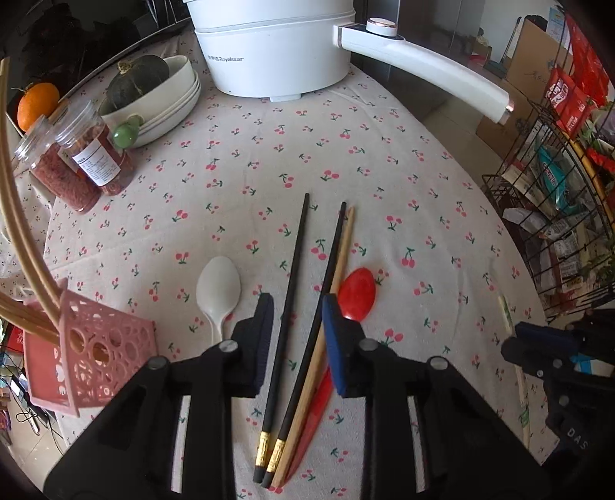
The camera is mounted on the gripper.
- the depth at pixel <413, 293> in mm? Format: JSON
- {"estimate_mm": 166}
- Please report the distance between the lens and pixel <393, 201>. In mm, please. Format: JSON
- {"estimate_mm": 203}
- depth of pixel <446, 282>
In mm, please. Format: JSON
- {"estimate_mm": 166}
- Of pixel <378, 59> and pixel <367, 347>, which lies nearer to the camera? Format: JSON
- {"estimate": "pixel <367, 347>"}
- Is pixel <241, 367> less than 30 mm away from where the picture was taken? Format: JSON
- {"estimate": false}
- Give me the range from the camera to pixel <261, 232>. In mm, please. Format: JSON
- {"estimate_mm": 198}
